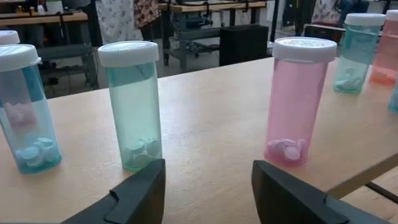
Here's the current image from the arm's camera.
| point x=207, y=50 z distance from camera | 3.568 metres. |
| range to the white cap seen at x=304, y=50 | 0.122 metres. |
| Euclidean distance the white cap seen at x=304, y=50 to point x=207, y=50 | 3.533 metres. |
